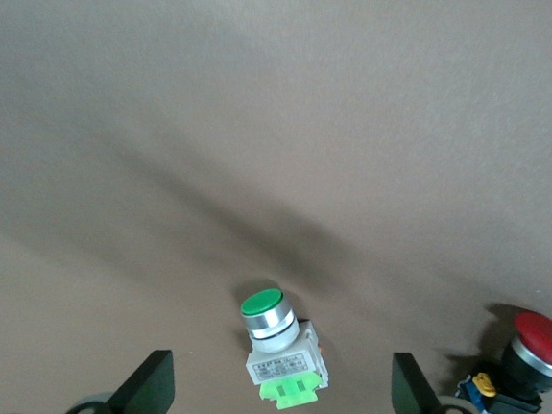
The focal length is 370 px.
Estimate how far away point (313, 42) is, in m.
0.174
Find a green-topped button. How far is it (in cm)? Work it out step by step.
Pixel: (262, 302)
Edge pixels: (242, 311), (282, 292)
Size in the image = √((282 − 242)² + (311 − 292)²) = 44 px
Actual size ≈ 2.3 cm
Depth = focal length × actual size / size in the image = 370 × 2.3 / 44 = 19.3 cm
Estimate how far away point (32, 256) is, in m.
0.219
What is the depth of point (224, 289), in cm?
21.8
